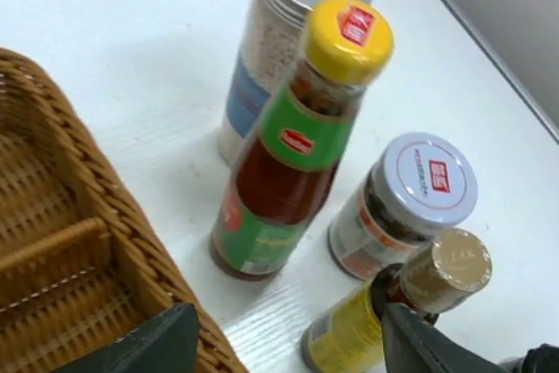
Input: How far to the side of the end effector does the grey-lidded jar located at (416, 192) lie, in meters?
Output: 0.068 m right
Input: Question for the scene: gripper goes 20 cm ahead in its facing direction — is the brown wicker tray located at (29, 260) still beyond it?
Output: No
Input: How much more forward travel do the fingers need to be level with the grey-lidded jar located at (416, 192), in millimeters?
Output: 129 mm
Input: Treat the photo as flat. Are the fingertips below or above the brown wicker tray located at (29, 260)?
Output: Below
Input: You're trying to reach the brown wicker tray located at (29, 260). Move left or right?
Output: Left
